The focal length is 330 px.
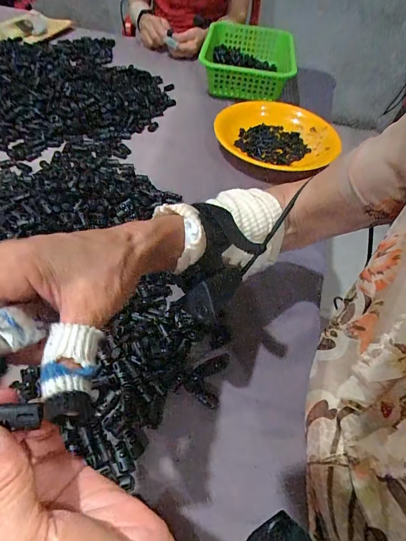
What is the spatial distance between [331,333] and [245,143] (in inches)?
18.63

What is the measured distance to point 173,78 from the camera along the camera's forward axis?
84.5 centimetres

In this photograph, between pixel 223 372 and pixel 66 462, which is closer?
pixel 66 462

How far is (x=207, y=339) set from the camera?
40.2cm

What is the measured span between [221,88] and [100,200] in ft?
1.564

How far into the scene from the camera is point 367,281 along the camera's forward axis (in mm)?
276

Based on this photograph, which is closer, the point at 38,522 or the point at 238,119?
the point at 38,522

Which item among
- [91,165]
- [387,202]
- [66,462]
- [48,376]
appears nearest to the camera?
[48,376]

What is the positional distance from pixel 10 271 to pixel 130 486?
0.820ft

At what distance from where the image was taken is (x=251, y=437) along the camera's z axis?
34.0 cm

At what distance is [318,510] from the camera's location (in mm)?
296

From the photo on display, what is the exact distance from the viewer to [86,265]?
6.85 inches

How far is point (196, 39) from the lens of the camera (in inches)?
34.94

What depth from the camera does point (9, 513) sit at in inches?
4.87

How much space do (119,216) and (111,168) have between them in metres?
0.151

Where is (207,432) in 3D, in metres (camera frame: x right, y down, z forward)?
(0.005, 0.167, 0.343)

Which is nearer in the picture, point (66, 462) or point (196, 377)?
point (66, 462)

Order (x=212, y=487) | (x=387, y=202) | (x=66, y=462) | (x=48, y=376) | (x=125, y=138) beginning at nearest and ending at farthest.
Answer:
(x=48, y=376) → (x=66, y=462) → (x=387, y=202) → (x=212, y=487) → (x=125, y=138)

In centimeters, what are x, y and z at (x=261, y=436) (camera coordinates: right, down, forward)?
(5.9, 17.0, 34.0)

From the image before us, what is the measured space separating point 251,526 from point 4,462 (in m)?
0.253

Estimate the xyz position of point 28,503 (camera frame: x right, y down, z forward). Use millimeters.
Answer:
(-67, 90, 128)

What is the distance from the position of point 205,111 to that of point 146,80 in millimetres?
170

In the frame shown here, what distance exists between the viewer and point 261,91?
0.791 meters
